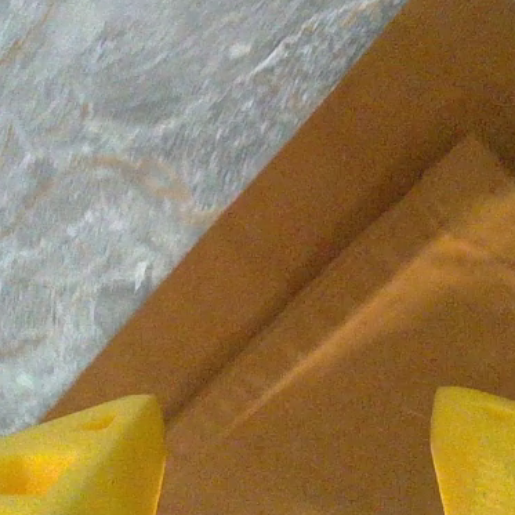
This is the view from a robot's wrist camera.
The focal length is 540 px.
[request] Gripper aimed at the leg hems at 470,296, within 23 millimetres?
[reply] No
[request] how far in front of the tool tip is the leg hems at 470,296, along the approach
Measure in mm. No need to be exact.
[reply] 58 millimetres
